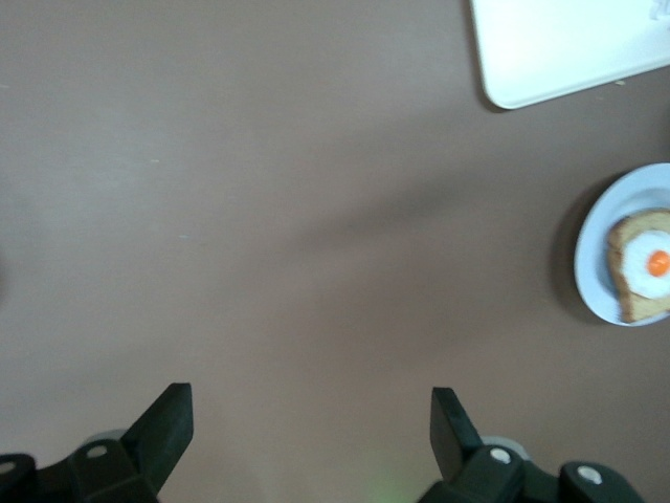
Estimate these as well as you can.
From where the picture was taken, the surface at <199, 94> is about 0.42 m away.
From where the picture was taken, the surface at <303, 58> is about 0.43 m away.
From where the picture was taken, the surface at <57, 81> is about 0.40 m away.
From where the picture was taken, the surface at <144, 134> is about 0.42 m away.
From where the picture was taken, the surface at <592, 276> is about 0.54 m away.
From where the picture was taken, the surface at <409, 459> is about 0.59 m away.
